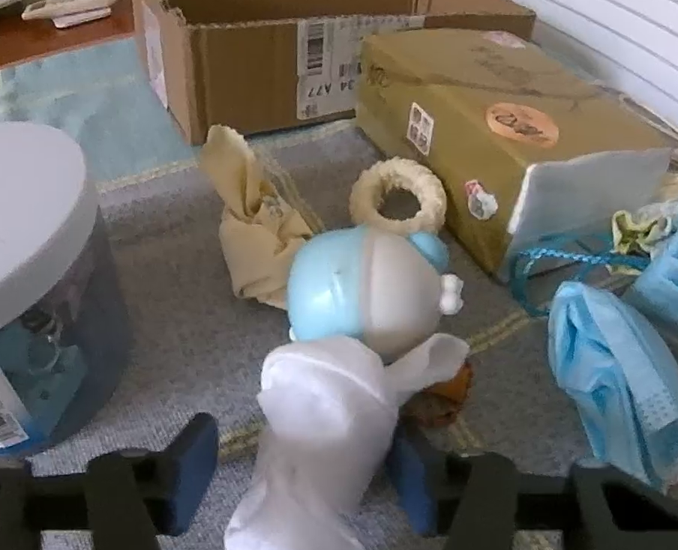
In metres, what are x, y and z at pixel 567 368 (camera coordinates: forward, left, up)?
(0.175, -0.077, -0.031)

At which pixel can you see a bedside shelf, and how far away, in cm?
[0, 51], 53.8 cm

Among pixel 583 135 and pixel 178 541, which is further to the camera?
pixel 583 135

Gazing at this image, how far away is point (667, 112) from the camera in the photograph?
38.2cm

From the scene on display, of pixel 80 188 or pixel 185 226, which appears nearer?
pixel 80 188

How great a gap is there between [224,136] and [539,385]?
0.491 feet

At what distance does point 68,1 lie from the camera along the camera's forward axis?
0.59 m

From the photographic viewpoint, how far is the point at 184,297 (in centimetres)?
20.8

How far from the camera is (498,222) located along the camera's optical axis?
0.677 feet

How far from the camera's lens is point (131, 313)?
0.20m

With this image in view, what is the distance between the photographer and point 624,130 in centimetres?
21.3

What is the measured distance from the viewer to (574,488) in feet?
0.28

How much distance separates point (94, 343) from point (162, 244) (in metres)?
0.08

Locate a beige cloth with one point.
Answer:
[253, 232]

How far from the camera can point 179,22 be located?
0.758ft

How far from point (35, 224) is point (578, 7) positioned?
0.47 m

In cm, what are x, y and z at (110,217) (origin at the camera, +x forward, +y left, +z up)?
(23.5, 10.2, 2.6)

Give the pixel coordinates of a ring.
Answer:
(399,192)

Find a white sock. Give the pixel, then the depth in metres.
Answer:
(320, 450), 0.129 metres

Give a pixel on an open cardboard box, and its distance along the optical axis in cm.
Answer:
[310, 31], 25.7 cm

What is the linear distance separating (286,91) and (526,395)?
0.622 ft

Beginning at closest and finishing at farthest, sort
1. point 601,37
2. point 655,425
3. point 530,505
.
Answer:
point 530,505
point 655,425
point 601,37

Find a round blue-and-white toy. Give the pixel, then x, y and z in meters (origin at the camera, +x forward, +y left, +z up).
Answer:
(362, 296), at (0.159, -0.007, -0.006)
